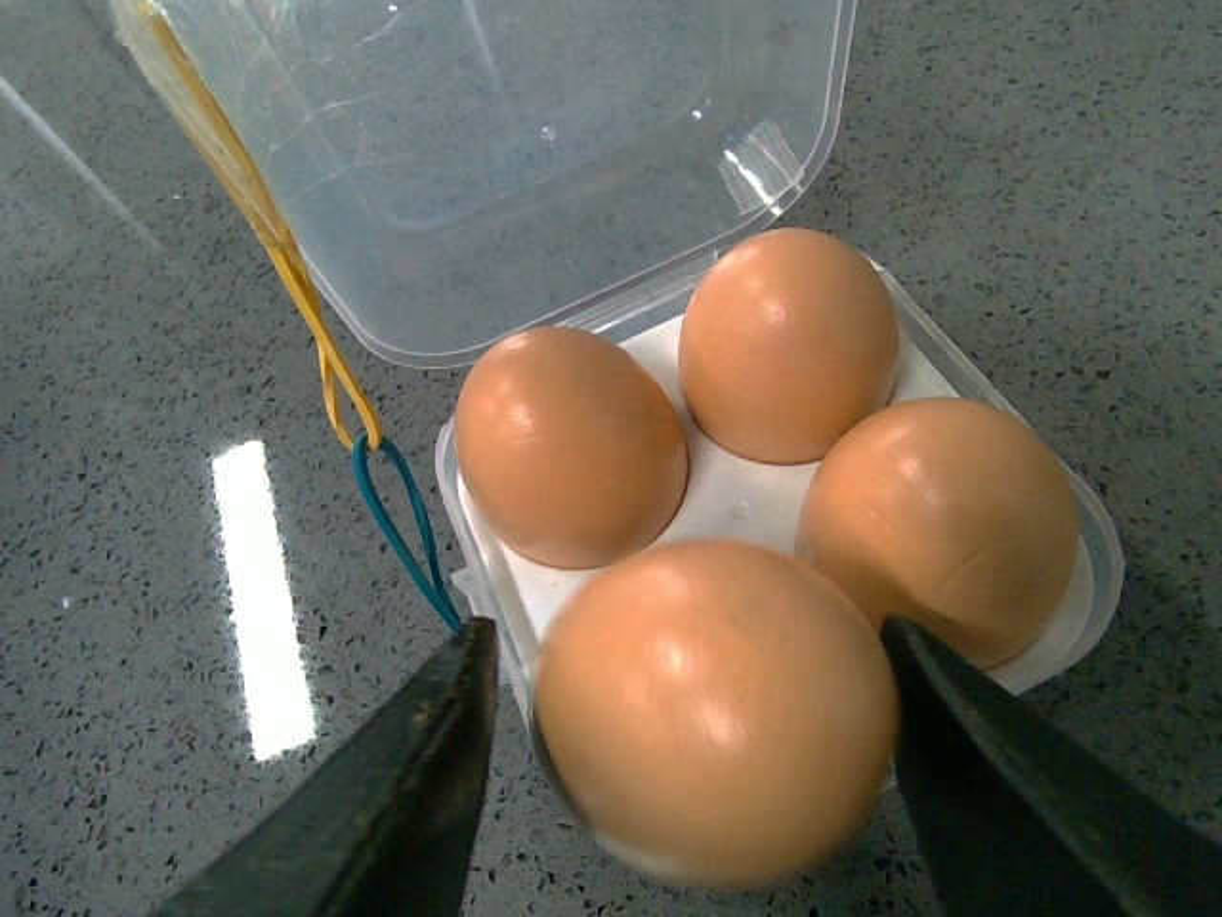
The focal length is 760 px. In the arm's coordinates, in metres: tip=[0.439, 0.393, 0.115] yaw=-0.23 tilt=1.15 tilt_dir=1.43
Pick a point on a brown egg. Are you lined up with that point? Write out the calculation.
Brown egg: at (718, 707)
Going straight down, the gripper lands at: (672, 638)
Offset right in the image: about 0.007 m
Offset up in the image: about -0.015 m
Image right, in the arm's axes = (cos(yaw), sin(yaw)) = (cos(-0.23), sin(-0.23)) = (0.974, -0.228)
Image up, in the arm's axes = (-sin(yaw), cos(yaw)) = (0.228, 0.974)
Move = offset right * image right + offset up * image up = 0.007 * (0.974, -0.228) + (-0.015) * (0.228, 0.974) = (0.003, -0.016) m
Goal = tip + move = (0.439, 0.393) + (0.003, -0.016) = (0.442, 0.377) m
Distance to move = sqrt(0.003^2 + (-0.016)^2) = 0.016 m
Lined up (within 0.02 m)? 0.016 < 0.02, so yes
